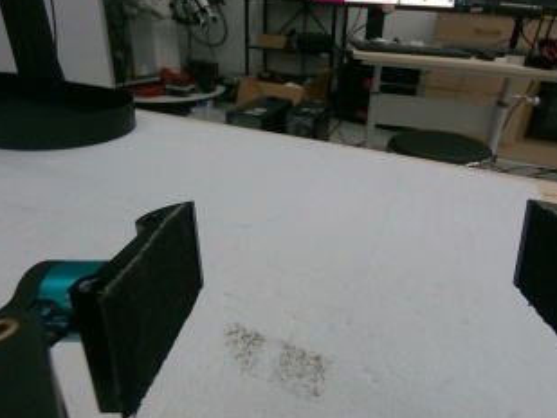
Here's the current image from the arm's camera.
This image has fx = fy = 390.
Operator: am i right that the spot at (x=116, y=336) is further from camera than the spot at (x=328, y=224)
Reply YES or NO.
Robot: NO
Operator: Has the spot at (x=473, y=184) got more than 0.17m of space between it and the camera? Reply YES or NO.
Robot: YES
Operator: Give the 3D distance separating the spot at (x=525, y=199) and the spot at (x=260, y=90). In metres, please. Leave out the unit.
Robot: 2.488
